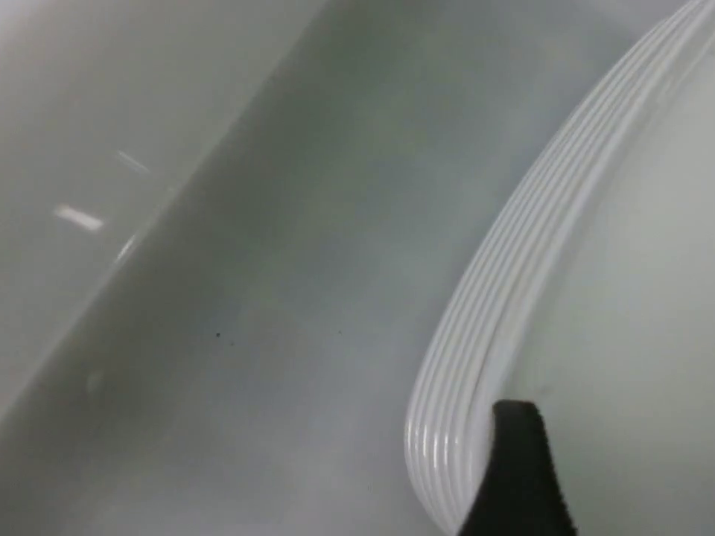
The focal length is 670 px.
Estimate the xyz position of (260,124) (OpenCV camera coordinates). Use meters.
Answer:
(-0.033, -0.049, 0.234)

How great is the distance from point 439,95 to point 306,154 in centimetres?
6.1

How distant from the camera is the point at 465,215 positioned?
0.26 m

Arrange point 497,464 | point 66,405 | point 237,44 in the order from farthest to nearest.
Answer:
point 237,44
point 66,405
point 497,464

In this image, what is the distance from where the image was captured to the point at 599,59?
28.8cm

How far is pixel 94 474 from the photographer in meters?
0.20

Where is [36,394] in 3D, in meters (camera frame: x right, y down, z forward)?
(-0.089, 0.035, 0.196)

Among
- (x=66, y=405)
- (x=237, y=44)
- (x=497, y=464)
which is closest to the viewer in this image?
(x=497, y=464)

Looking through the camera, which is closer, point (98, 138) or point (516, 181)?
point (98, 138)

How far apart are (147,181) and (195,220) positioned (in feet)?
0.06

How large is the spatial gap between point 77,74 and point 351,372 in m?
0.13

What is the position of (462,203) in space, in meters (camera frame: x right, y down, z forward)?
(0.041, -0.025, 0.258)

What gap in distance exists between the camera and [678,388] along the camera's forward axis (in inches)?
7.89

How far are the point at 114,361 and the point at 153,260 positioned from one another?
0.03 meters

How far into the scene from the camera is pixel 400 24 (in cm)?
26.0

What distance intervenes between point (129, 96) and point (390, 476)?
152 millimetres

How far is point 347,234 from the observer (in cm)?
24.0

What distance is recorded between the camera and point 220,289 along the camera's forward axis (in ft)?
0.73

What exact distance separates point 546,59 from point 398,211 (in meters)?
0.10

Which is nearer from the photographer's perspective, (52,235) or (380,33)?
(52,235)

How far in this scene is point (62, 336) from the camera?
204 millimetres

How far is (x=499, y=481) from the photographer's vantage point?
8.6 cm
